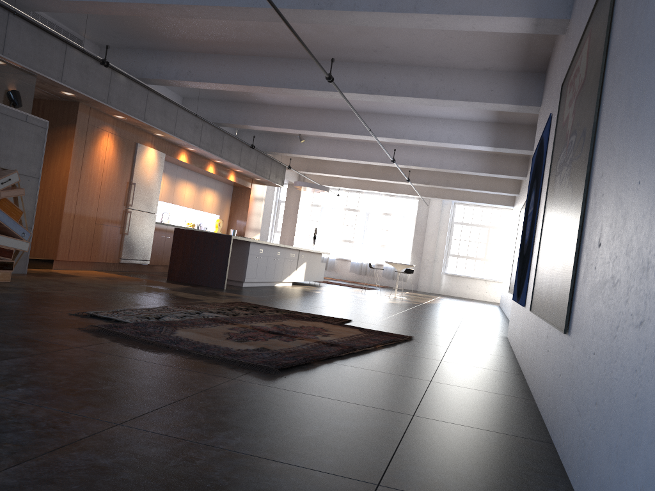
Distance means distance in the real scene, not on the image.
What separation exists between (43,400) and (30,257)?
7.31m

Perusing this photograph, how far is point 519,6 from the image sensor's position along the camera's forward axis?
5.68m

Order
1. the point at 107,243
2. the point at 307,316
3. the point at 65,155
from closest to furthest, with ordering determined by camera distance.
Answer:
the point at 307,316
the point at 65,155
the point at 107,243

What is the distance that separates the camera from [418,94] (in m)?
8.80

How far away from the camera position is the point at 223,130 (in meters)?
12.6

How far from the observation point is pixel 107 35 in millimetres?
9459

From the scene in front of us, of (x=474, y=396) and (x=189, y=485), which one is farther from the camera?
(x=474, y=396)

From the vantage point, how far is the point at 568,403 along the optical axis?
274 cm

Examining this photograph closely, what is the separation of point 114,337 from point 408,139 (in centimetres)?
865

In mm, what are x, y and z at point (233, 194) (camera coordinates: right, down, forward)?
(-3353, -1807, 16023)

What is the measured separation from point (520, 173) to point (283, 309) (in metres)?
8.50

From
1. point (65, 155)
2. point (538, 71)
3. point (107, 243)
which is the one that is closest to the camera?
point (538, 71)

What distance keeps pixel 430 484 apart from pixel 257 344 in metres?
2.58

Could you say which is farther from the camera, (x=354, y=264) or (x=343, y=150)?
(x=354, y=264)

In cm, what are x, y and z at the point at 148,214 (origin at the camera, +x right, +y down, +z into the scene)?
(-402, -86, 1118)

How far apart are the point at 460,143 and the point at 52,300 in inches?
327

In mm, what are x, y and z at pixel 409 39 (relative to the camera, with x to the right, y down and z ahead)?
(793, -3031, 7851)

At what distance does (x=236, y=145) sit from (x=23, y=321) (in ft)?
32.1

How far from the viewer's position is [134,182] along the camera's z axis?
10.7 m

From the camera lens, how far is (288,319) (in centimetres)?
653

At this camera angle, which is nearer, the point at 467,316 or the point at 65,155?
the point at 65,155

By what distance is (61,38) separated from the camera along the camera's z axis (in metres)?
7.76

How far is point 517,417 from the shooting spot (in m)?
3.48
